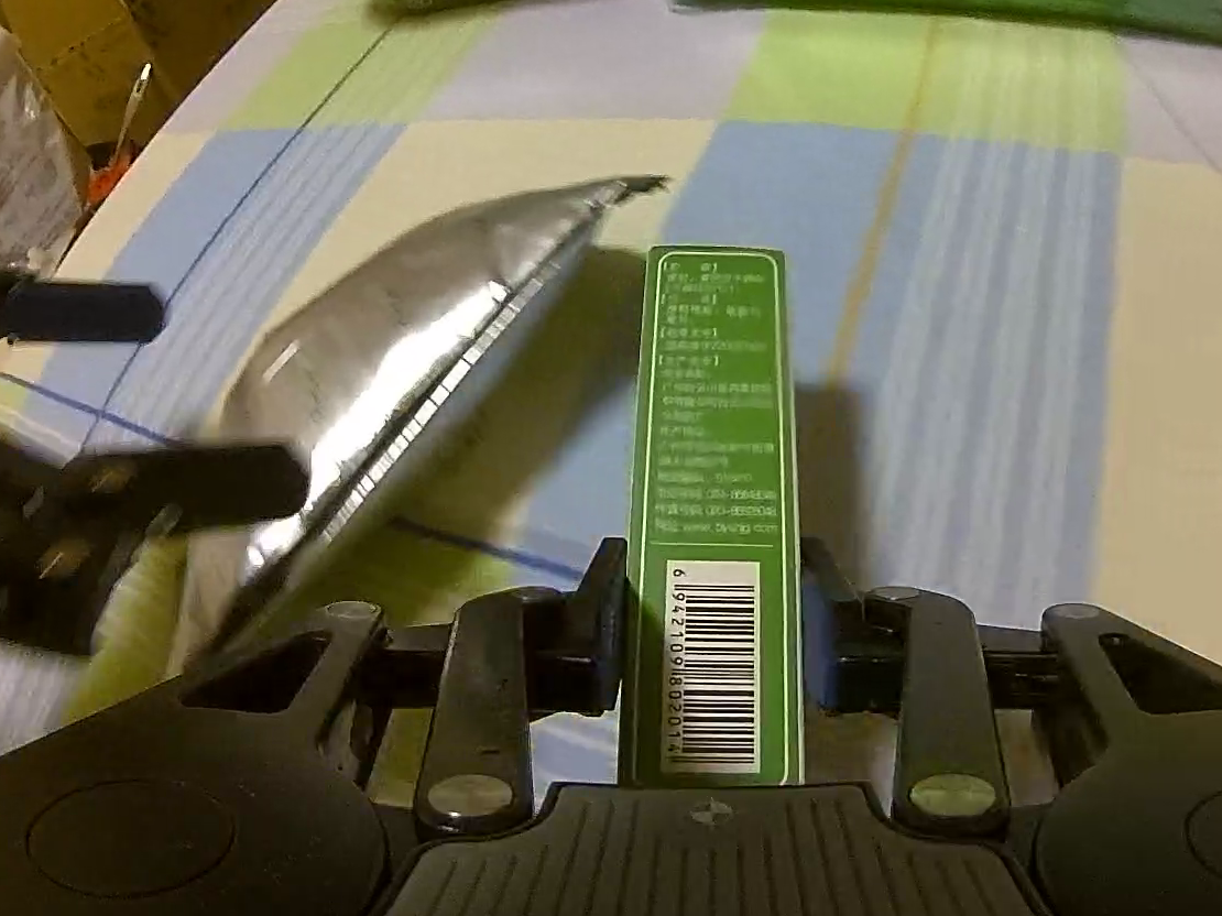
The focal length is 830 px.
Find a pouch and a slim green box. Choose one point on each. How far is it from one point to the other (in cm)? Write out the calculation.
Pouch: at (426, 381), depth ≈ 18.8 cm
Slim green box: at (718, 435), depth ≈ 12.8 cm
Offset in the image plane ≈ 6.8 cm
Depth offset = 18.8 − 12.8 = 6.0 cm
Distance = √(offset in the image plane² + depth offset²) = √(6.8² + 6.0²) = 9.1 cm
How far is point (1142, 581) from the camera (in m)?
0.174
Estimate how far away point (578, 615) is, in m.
0.102
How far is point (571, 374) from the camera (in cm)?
24.3
